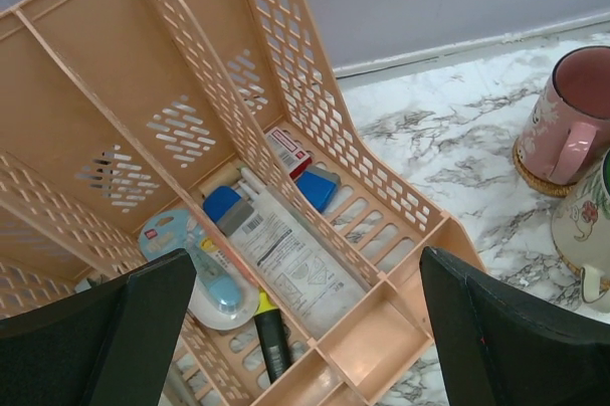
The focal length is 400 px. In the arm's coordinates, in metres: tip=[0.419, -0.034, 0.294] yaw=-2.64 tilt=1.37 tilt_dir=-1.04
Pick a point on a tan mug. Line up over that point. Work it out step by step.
Tan mug: at (597, 222)
Spot straight below the gripper: (350, 354)
Error right in the image ≈ 0.219 m
Error up in the image ≈ 0.091 m
Image right, in the arm's axes = (cos(yaw), sin(yaw)) = (cos(-2.64), sin(-2.64)) = (-0.877, -0.481)
Image up, in the arm's axes = (-sin(yaw), cos(yaw)) = (0.481, -0.877)
Move = error right × image right + error up × image up = 0.219 × (-0.877, -0.481) + 0.091 × (0.481, -0.877) = (-0.148, -0.185) m
Goal = tip + move = (0.419, -0.034) + (-0.148, -0.185) = (0.271, -0.219) m
Distance to move = √((-0.148)² + (-0.185)²) = 0.237 m
Lined up already (within 0.02 m)? 0.237 ≥ 0.02, so no
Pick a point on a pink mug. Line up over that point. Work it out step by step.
Pink mug: at (593, 90)
Spot straight below the gripper: (350, 354)
Error right in the image ≈ 0.250 m
Error up in the image ≈ 0.222 m
Image right, in the arm's axes = (cos(yaw), sin(yaw)) = (cos(-2.64), sin(-2.64)) = (-0.877, -0.481)
Image up, in the arm's axes = (-sin(yaw), cos(yaw)) = (0.481, -0.877)
Move = error right × image right + error up × image up = 0.250 × (-0.877, -0.481) + 0.222 × (0.481, -0.877) = (-0.112, -0.315) m
Goal = tip + move = (0.419, -0.034) + (-0.112, -0.315) = (0.307, -0.349) m
Distance to move = √((-0.112)² + (-0.315)²) = 0.334 m
Lined up already (within 0.02 m)? 0.334 ≥ 0.02, so no
